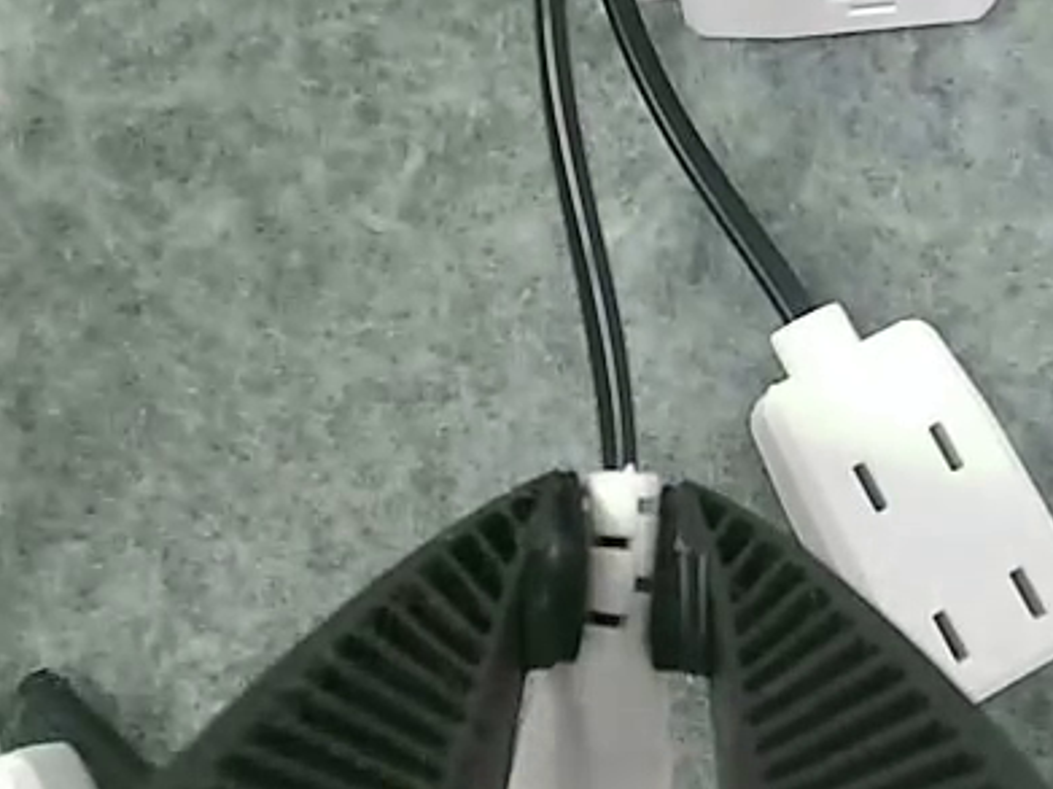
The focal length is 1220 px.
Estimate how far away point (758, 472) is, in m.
0.18
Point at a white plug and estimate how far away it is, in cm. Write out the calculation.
Position in the image: (903, 483)
Edges: (805, 318), (1014, 679)
Size in pixels = √((1014 - 805)² + (679 - 318)²) = 417 px
Real size ≈ 5.6 cm
Distance = focal length · real size / size in pixels = 1220 · 5.6 / 417 = 16.4 cm
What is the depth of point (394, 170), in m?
0.19
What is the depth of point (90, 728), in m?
0.17
